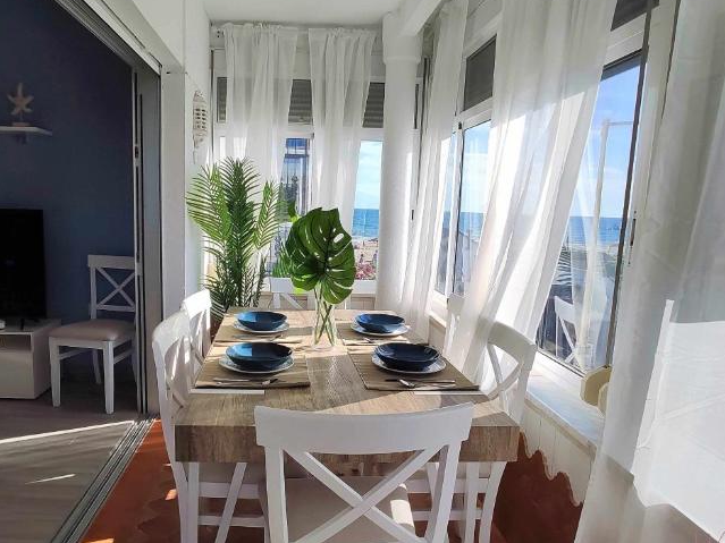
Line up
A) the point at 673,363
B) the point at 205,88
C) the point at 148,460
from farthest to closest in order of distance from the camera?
the point at 205,88, the point at 148,460, the point at 673,363

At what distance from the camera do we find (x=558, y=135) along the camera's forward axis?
6.16 feet

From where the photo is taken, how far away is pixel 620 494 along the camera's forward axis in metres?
1.30

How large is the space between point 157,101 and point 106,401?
6.02 feet

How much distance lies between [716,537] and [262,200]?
3.17 m

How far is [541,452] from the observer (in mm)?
1947

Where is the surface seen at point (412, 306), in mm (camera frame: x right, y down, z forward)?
(328, 245, 3628)

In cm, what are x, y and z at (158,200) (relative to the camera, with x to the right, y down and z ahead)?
(-120, -42, 288)

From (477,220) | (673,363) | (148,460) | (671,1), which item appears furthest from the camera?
(477,220)

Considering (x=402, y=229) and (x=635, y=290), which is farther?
(x=402, y=229)

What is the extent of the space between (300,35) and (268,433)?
355 cm

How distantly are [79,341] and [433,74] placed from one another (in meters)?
2.86

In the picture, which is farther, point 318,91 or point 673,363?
point 318,91

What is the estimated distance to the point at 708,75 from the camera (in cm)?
115

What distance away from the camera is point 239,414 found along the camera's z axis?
130cm

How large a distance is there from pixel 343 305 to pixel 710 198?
9.46ft

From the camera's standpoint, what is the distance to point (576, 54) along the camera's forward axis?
70.1 inches

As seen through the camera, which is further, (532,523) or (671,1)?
(532,523)

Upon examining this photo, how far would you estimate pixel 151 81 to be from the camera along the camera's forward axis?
9.13 ft

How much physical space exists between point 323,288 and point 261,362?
385mm

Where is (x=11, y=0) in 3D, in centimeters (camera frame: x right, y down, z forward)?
(-229, -177, 312)

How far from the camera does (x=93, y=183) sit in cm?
340

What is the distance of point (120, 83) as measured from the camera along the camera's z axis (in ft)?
11.1
